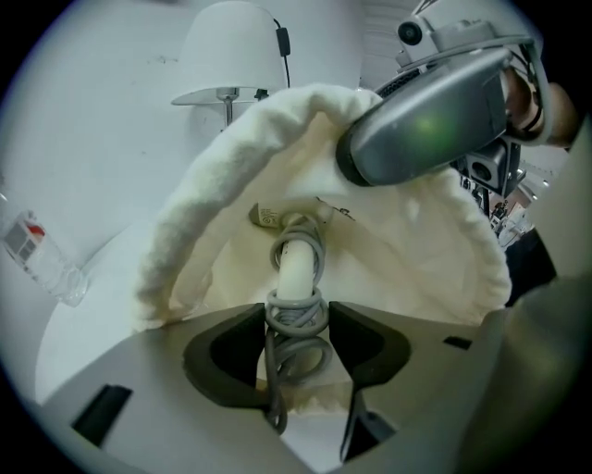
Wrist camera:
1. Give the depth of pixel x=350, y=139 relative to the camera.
4.5 cm
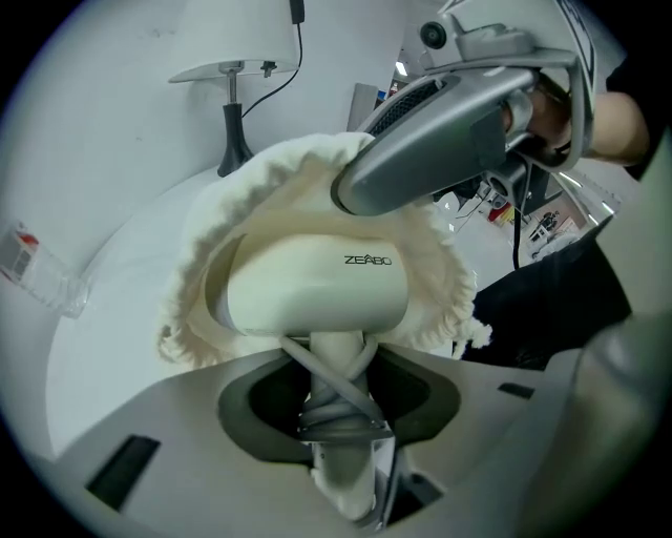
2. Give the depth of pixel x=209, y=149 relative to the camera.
25.8 cm
